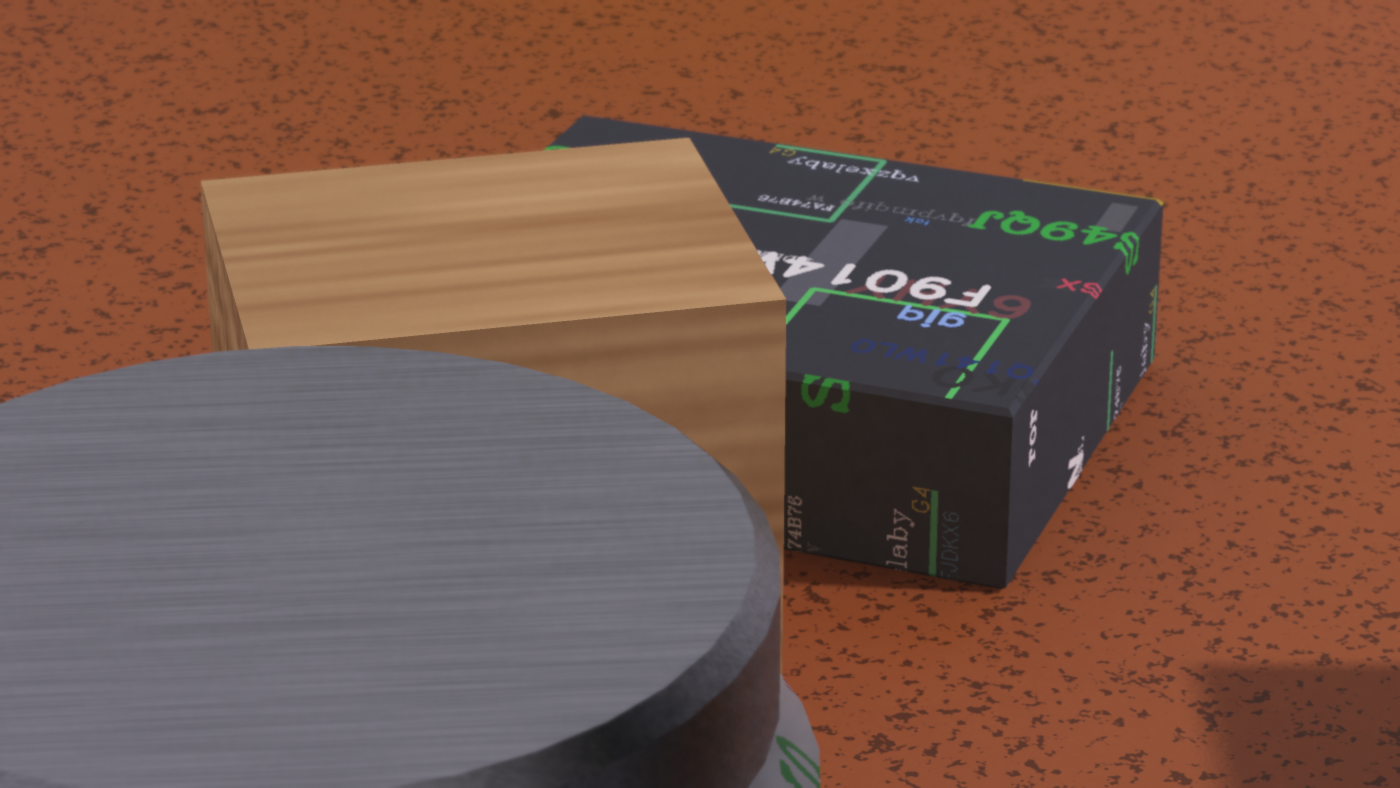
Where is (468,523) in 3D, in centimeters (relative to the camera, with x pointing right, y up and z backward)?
(-1.8, -1.0, -29.1)

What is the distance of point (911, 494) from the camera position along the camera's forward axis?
47.4 cm

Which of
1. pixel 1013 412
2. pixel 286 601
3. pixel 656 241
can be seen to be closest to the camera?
pixel 286 601

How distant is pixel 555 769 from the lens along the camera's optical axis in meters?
0.261

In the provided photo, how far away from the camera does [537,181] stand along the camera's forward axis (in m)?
0.441

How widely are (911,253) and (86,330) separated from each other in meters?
0.124

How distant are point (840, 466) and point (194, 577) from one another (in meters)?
0.201

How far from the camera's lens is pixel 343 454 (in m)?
0.301

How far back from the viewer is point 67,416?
12.11 inches

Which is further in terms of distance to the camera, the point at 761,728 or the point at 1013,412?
the point at 1013,412

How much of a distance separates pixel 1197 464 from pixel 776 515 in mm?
103

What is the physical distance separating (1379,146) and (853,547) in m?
0.167

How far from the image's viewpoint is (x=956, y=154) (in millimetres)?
605

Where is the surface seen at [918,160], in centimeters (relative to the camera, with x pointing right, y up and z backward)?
(3.5, 3.7, -60.3)

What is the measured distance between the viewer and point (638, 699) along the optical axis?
10.51 inches

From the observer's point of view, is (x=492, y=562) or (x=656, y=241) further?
(x=656, y=241)

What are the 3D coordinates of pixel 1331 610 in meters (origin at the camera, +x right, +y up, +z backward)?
(0.079, -0.027, -0.471)

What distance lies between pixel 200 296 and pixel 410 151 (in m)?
0.062

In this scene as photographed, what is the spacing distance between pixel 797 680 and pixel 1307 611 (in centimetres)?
6.7

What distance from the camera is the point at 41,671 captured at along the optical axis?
27.1 centimetres

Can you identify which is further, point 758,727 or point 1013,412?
point 1013,412

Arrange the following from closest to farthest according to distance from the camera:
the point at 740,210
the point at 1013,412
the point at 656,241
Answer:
the point at 656,241
the point at 1013,412
the point at 740,210

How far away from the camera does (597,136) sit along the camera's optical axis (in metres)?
0.545
